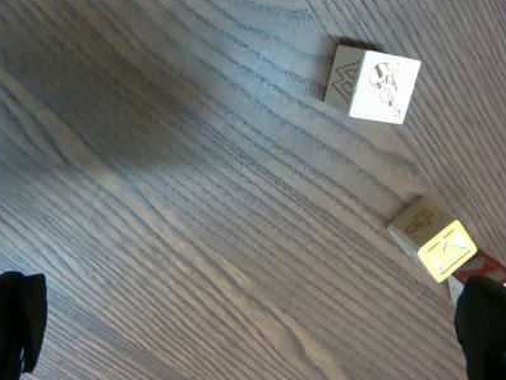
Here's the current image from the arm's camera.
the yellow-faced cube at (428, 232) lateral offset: Right 10.8 centimeters
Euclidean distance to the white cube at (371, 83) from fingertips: 12.8 centimeters
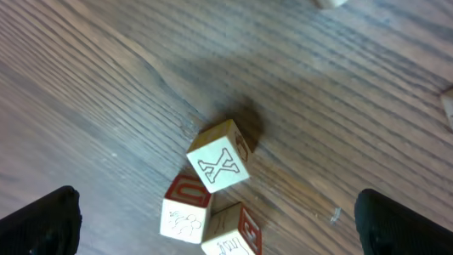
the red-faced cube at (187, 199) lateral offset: Left 2.4 centimeters
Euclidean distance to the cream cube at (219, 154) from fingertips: 6.9 centimeters
